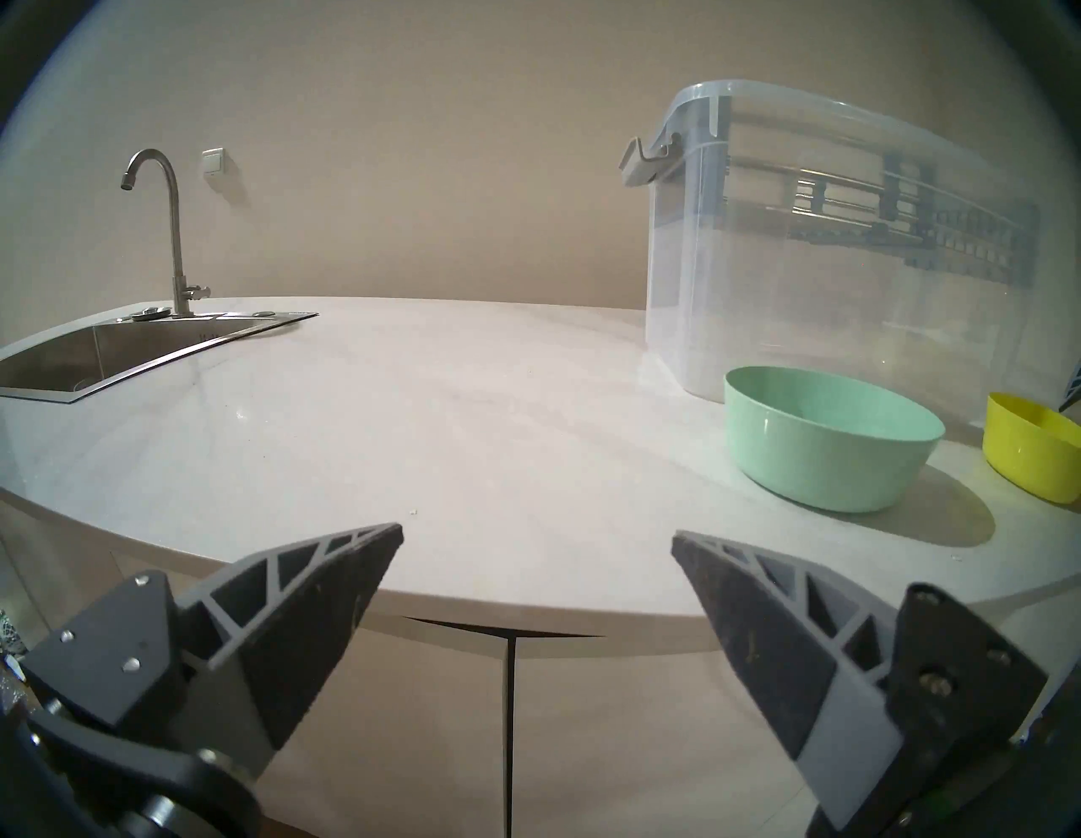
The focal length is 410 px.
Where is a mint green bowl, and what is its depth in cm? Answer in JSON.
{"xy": [827, 440], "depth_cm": 16.6}
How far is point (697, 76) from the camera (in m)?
0.928
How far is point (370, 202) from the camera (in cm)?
107.2
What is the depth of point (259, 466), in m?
0.203
